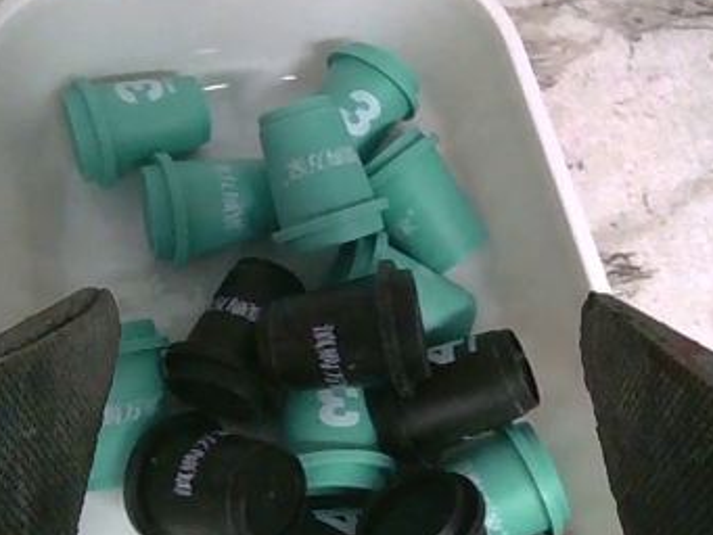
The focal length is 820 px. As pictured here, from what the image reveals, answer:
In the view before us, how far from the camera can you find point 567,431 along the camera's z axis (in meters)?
0.24

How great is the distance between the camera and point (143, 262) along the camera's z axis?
0.883 feet

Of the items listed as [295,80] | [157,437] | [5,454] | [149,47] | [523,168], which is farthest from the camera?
[295,80]

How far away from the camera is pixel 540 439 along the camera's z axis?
0.838ft

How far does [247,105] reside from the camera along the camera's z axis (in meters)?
0.29

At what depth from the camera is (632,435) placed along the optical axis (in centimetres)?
12.5

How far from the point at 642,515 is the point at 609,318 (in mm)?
31

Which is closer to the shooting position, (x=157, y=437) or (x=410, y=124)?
(x=157, y=437)

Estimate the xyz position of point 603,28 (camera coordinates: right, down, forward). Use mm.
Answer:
(101, -98, 327)

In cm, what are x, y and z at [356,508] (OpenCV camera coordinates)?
(0.0, 6.7, 23.5)

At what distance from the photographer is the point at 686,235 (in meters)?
0.30

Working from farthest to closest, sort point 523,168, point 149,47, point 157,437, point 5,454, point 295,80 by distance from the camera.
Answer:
point 295,80 > point 149,47 > point 523,168 > point 157,437 > point 5,454

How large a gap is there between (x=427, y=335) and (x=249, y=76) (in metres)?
0.12

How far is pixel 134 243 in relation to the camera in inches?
10.66

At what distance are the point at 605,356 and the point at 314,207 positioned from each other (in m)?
0.12

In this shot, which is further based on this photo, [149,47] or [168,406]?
[149,47]

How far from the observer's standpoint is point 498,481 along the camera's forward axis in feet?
0.76

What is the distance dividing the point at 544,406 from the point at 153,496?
0.383 feet

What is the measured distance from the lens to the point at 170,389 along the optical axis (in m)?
0.23

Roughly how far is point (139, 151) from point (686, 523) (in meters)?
0.20

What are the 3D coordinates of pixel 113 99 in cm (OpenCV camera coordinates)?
(-7.6, -5.3, 25.3)

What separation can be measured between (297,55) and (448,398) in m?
0.13

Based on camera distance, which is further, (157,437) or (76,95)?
(76,95)
